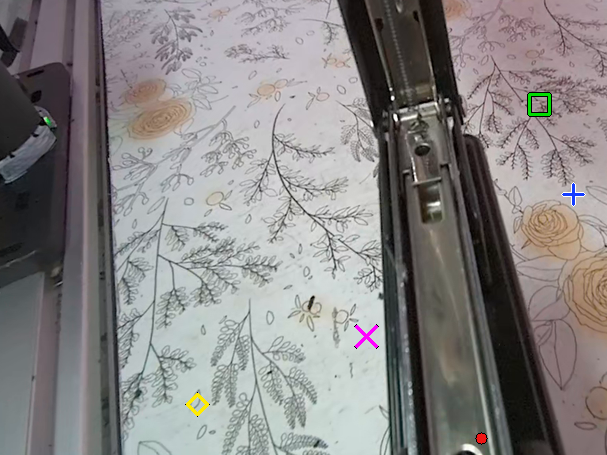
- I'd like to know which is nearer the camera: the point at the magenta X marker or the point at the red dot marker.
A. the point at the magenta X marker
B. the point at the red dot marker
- B
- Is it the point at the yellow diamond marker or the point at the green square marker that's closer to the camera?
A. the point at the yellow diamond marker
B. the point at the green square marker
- A
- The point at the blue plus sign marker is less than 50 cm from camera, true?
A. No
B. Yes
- B
